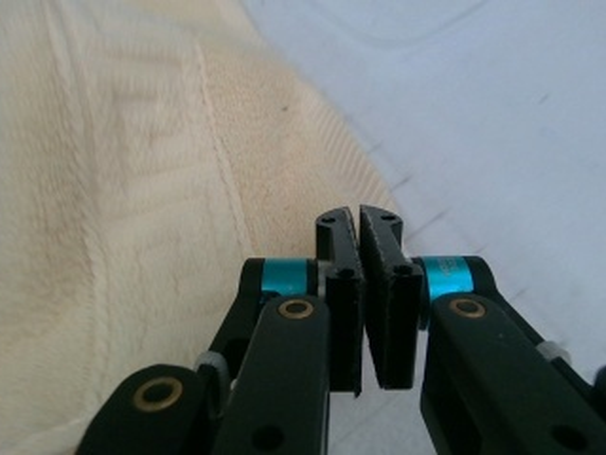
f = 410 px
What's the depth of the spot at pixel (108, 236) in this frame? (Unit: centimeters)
about 16.3 cm

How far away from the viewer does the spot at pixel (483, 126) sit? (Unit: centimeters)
about 16.9 cm

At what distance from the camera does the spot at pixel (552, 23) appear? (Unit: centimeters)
about 19.0 cm

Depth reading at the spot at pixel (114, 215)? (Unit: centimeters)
about 16.6 cm

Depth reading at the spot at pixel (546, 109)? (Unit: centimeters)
about 17.0 cm

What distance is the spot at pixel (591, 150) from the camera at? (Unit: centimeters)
about 15.9 cm

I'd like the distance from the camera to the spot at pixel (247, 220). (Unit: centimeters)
about 15.7 cm

